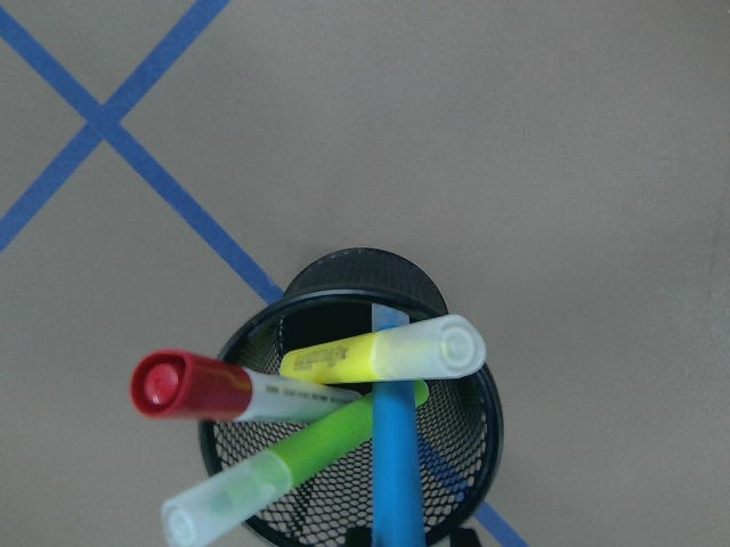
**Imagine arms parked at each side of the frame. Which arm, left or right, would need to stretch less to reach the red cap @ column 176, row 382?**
Left

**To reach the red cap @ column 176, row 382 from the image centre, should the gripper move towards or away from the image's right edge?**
Away from

